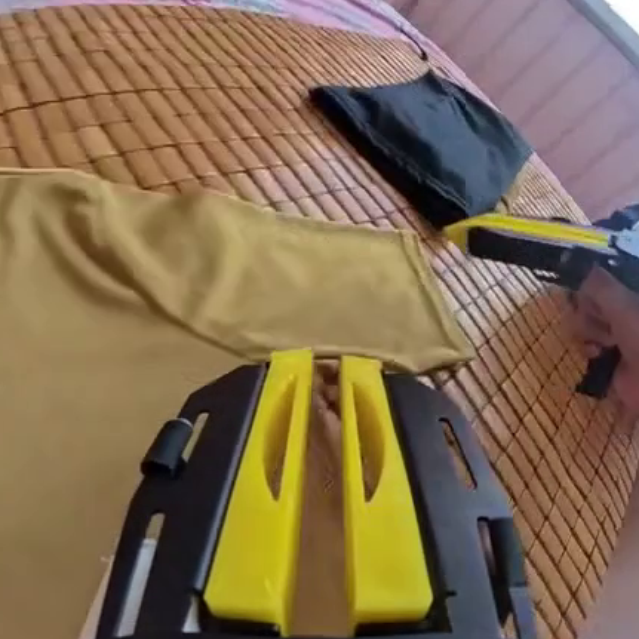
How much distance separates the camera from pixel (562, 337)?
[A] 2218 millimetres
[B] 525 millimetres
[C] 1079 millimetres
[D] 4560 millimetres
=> B
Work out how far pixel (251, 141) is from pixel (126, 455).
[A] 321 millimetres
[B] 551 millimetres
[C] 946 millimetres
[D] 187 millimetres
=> A
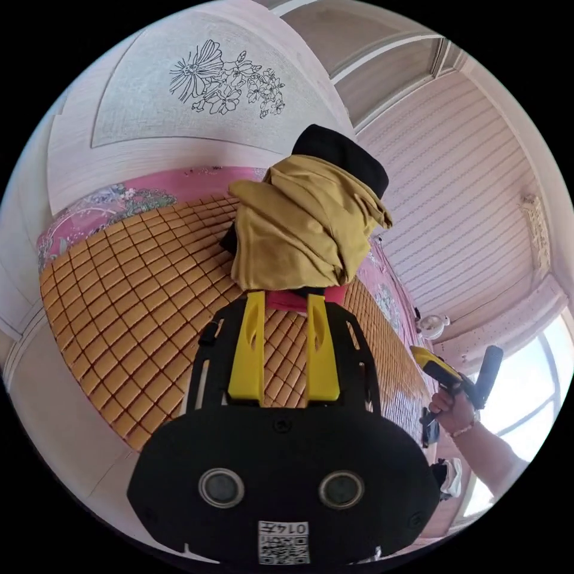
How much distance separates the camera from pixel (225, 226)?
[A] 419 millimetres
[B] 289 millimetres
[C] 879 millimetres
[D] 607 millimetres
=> B
